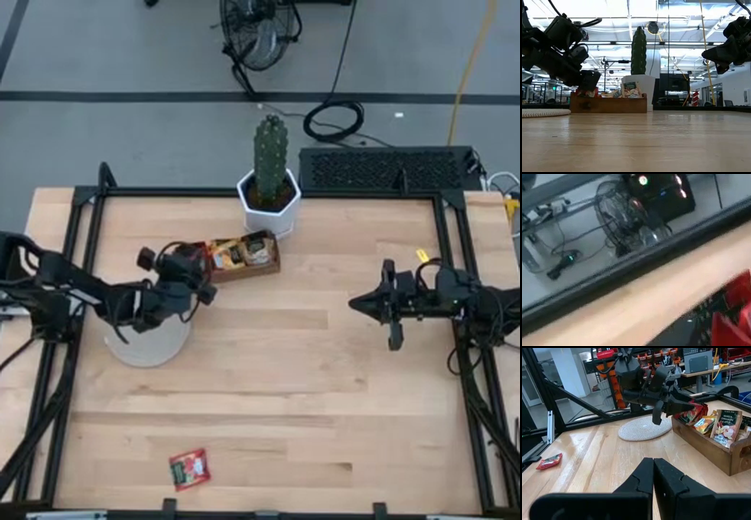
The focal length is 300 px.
Compute the depth of point (537, 306) in camera coordinates.
Around 0.33 metres.

Point (540, 257) is how far from point (579, 200)?
Around 0.70 metres.

At what distance from the camera does point (651, 186) appear?
Around 2.30 metres.

what is the distance from camera to point (540, 257) minus the distance to point (704, 233)
Around 2.40 metres.

Pick the farther one: point (559, 250) or point (579, 200).
Point (579, 200).

How far off is point (537, 306) from point (689, 287)?
Around 0.16 metres.

Distance of point (689, 287) from the lens?
Around 0.28 metres.

